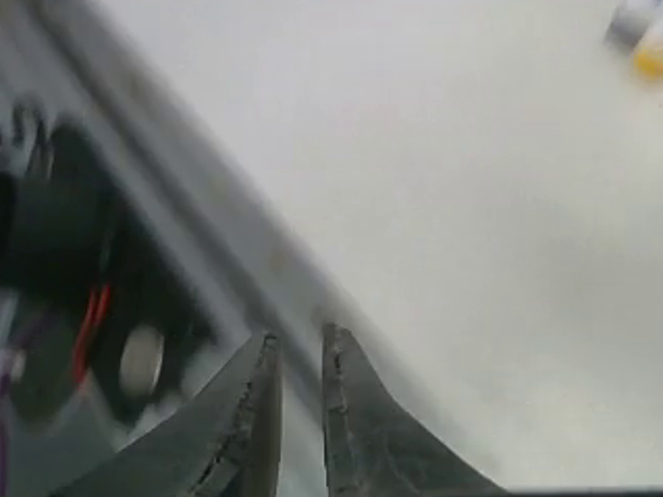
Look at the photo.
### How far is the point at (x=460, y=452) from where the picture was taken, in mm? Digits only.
266

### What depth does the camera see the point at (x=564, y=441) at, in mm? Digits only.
243

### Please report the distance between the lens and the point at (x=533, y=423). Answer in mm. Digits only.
251

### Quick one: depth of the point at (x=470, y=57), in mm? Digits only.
300

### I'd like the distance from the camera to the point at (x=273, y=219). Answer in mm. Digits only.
352

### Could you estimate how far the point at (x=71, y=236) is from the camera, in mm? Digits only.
388

